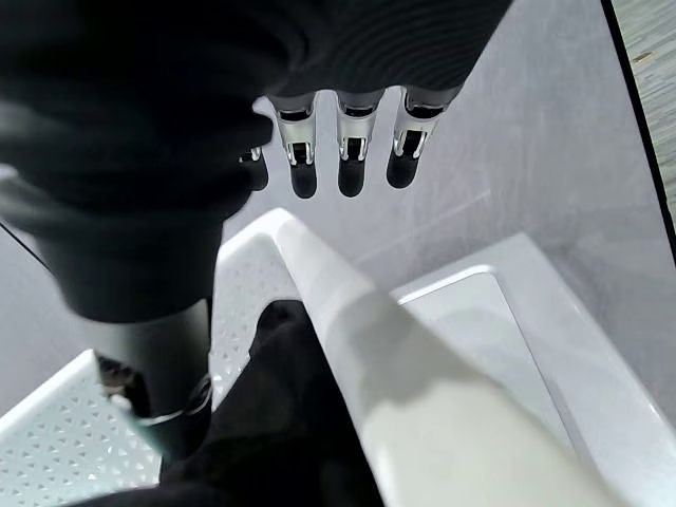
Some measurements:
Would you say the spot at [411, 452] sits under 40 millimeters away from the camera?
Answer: Nope.
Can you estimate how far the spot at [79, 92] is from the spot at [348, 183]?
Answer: Approximately 155 millimeters.
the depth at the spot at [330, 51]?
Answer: Approximately 62 millimeters.
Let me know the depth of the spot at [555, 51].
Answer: Approximately 278 millimeters.
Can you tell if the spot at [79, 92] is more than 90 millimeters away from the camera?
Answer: Nope.
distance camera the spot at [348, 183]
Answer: Approximately 186 millimeters.
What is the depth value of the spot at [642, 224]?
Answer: Approximately 315 millimeters.
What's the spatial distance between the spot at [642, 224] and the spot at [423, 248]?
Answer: Approximately 201 millimeters.
